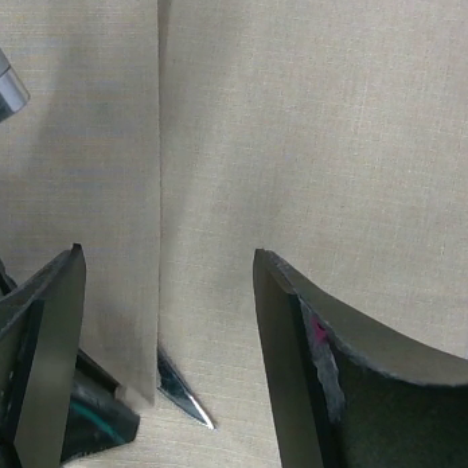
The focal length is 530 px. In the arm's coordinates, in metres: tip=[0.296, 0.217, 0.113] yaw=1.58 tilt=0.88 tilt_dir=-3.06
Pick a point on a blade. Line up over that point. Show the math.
Blade: at (172, 386)
Spot straight below the gripper: (187, 236)
Error right in the picture ≈ -0.007 m
Error up in the picture ≈ -0.072 m
Picture right, in the arm's axes = (cos(yaw), sin(yaw)) = (cos(1.58), sin(1.58)) = (-0.009, 1.000)
Picture up, in the arm's axes = (-sin(yaw), cos(yaw)) = (-1.000, -0.009)
Move = error right · picture right + error up · picture up = -0.007 · (-0.009, 1.000) + (-0.072) · (-1.000, -0.009) = (0.072, -0.006) m
New position = tip + move = (0.296, 0.217) + (0.072, -0.006) = (0.368, 0.211) m
Length of the move = √(0.072² + (-0.006)²) = 0.072 m
Already lined up (within 0.02 m)? 0.072 ≥ 0.02, so no
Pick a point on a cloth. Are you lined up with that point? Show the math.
Cloth: at (336, 7)
Spot straight below the gripper: (187, 236)
Error right in the picture ≈ 0.069 m
Error up in the picture ≈ 0.105 m
Picture right, in the arm's axes = (cos(yaw), sin(yaw)) = (cos(1.58), sin(1.58)) = (-0.009, 1.000)
Picture up, in the arm's axes = (-sin(yaw), cos(yaw)) = (-1.000, -0.009)
Move = error right · picture right + error up · picture up = 0.069 · (-0.009, 1.000) + 0.105 · (-1.000, -0.009) = (-0.106, 0.068) m
New position = tip + move = (0.296, 0.217) + (-0.106, 0.068) = (0.190, 0.285) m
Length of the move = √((-0.106)² + 0.068²) = 0.126 m
Lined up (within 0.02 m)? 0.126 ≥ 0.02, so no
